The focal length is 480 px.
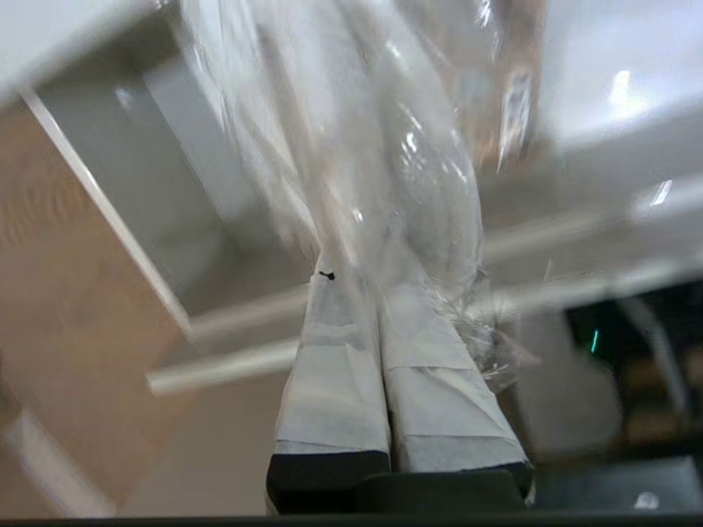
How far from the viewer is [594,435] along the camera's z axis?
0.83m

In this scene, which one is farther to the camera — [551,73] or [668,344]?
[668,344]

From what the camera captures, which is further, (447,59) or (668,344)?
(668,344)

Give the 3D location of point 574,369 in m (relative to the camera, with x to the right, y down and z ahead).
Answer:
(0.363, 0.174, 0.799)

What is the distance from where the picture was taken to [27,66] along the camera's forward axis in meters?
0.32

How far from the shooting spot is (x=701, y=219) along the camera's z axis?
0.34 meters

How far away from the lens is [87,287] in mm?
1280

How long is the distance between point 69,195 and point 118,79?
0.79m

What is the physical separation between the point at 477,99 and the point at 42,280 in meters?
1.34

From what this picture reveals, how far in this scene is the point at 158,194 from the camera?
505 millimetres

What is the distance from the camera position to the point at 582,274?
1.101ft

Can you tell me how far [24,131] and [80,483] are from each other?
140.2 cm

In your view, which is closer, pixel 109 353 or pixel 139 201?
pixel 139 201

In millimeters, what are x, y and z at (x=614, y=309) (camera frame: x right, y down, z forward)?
(405, 71, 760)

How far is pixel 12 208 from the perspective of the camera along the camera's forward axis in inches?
47.02

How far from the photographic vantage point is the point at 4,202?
46.91 inches

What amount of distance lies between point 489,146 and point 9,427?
78.97 inches

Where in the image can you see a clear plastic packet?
(393, 146)
